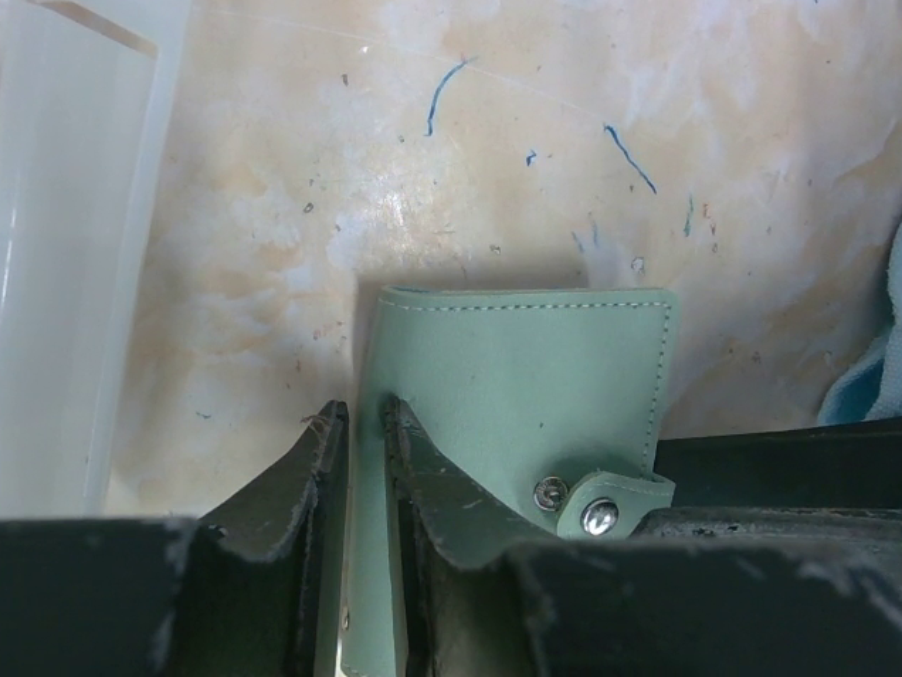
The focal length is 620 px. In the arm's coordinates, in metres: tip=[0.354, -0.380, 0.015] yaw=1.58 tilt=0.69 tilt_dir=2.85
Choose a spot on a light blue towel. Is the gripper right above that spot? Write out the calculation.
Light blue towel: pixel (898, 382)
Spot straight below the gripper: (363, 415)
Offset right in the image ~ 0.159 m
Offset up in the image ~ 0.000 m
Image right, in the arm's axes = (cos(yaw), sin(yaw)) = (cos(1.58), sin(1.58)) = (-0.009, 1.000)
Image up, in the arm's axes = (-sin(yaw), cos(yaw)) = (-1.000, -0.009)
Move = offset right * image right + offset up * image up = 0.159 * (-0.009, 1.000) + 0.000 * (-1.000, -0.009) = (-0.001, 0.159) m
Goal = tip + move = (0.354, -0.380) + (-0.001, 0.159) = (0.353, -0.221) m
Length of the move = sqrt((-0.001)**2 + 0.159**2) = 0.159 m
Lined up (within 0.02 m)? 0.159 >= 0.02, so no
